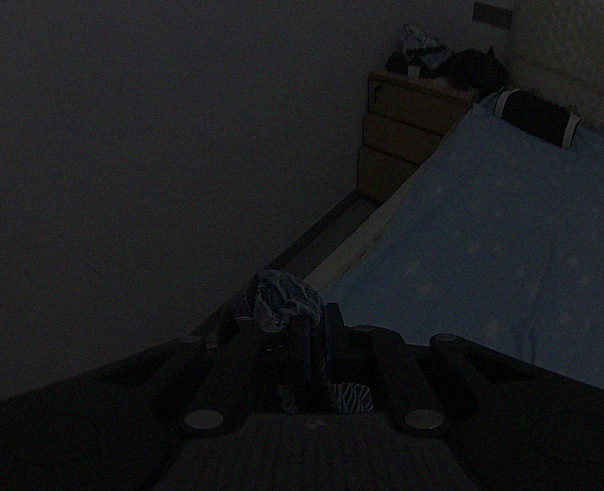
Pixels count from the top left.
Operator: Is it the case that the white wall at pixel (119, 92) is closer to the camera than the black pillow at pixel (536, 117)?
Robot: yep
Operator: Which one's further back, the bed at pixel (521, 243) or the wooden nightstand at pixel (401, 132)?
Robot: the wooden nightstand
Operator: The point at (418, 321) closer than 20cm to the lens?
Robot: nope
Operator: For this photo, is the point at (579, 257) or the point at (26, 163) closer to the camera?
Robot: the point at (26, 163)
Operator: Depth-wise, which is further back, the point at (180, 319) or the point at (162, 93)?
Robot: the point at (180, 319)
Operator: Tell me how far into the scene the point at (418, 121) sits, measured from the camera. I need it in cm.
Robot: 124.6cm
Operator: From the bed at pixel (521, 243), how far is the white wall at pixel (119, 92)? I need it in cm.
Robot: 88.2cm
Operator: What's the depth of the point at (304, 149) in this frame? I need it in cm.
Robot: 119.0cm
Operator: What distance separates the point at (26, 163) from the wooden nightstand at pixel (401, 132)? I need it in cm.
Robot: 120.9cm
